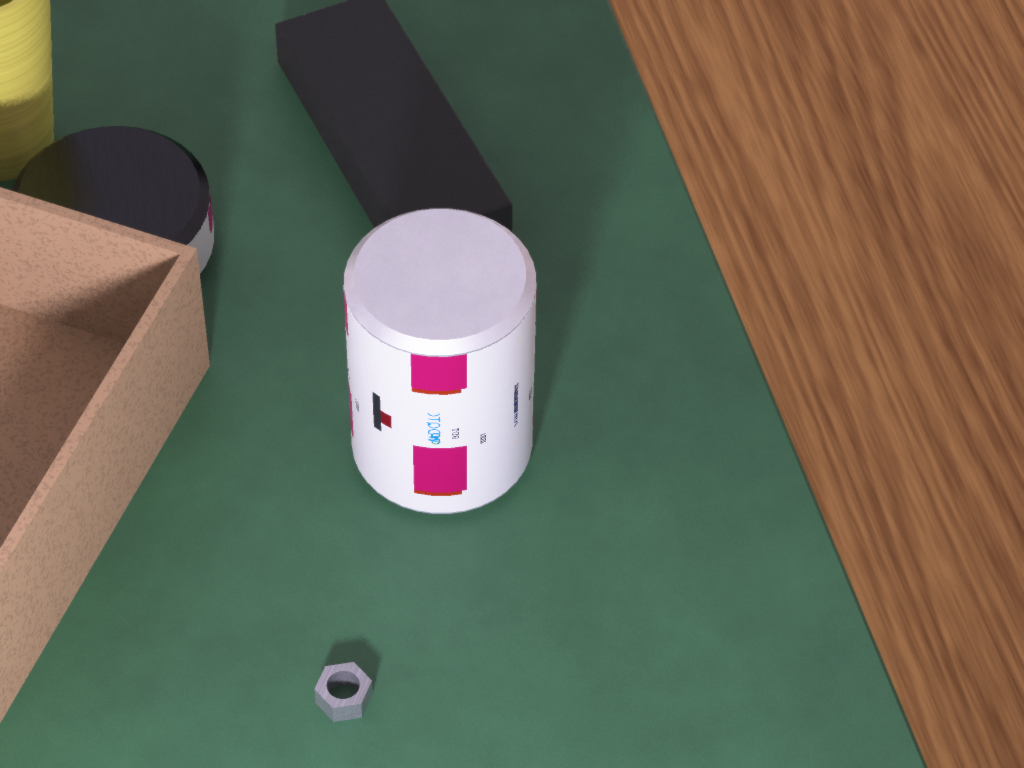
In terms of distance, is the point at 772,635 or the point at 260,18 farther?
the point at 260,18

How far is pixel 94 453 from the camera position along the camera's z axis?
1.15 m

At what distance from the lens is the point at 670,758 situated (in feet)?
3.71

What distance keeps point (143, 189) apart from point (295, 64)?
0.352 ft

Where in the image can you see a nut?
[340, 678]

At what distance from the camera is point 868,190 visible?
2.33 metres

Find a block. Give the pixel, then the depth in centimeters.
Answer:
(384, 114), 130.1 centimeters

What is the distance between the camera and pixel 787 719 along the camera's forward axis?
1142 millimetres

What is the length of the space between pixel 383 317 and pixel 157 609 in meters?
0.15

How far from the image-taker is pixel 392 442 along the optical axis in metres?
1.17

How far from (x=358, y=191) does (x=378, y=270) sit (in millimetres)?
168

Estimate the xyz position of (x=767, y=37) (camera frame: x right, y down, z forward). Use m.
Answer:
(0.209, -0.283, 2.428)

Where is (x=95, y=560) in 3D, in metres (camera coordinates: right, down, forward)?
(-0.166, 0.070, 1.185)

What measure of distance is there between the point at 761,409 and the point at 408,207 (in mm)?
174

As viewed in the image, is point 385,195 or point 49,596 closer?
point 49,596

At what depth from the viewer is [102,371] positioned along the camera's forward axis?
1.24 m

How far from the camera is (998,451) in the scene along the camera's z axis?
216.8cm

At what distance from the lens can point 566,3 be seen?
4.537 feet

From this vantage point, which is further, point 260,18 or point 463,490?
point 260,18
